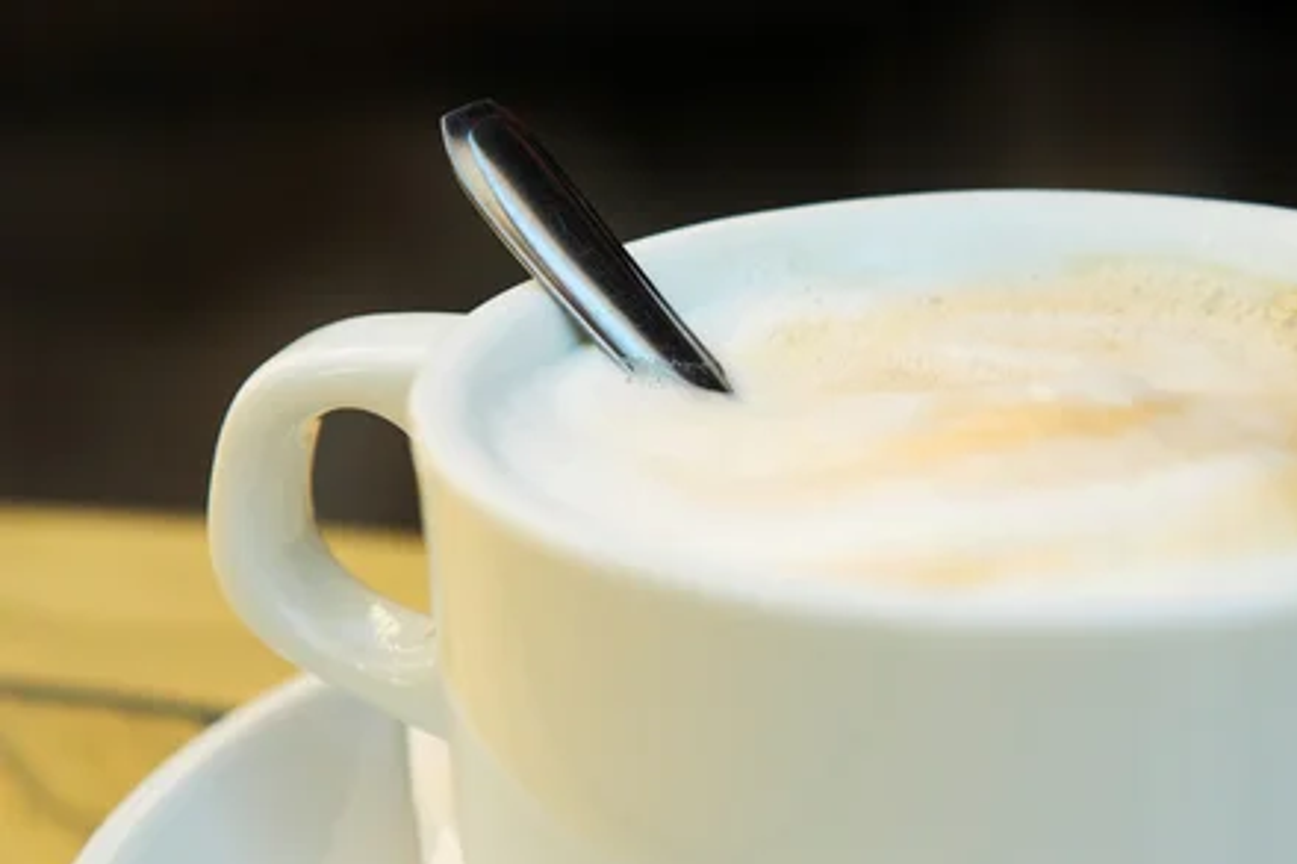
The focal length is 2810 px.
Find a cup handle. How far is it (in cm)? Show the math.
Position in the image: (287, 523)
Opposite edges: (308, 337), (337, 685)
Size in pixels = sqrt((337 - 308)^2 + (685 - 337)^2) = 349 px
Actual size: about 2.9 cm
Distance from the camera = focal length * actual size / size in pixels = 2810 * 2.9 / 349 = 23.3 cm
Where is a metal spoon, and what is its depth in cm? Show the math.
Position in the image: (570, 249)
Opposite edges: (449, 113), (714, 390)
Size in pixels = sqrt((714 - 449)^2 + (390 - 113)^2) = 383 px
Actual size: about 3.3 cm
Distance from the camera = focal length * actual size / size in pixels = 2810 * 3.3 / 383 = 24.2 cm
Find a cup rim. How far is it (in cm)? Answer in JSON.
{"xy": [1030, 605], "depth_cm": 18.3}
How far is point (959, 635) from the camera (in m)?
0.18
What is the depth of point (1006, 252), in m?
0.27
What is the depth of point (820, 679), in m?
0.18
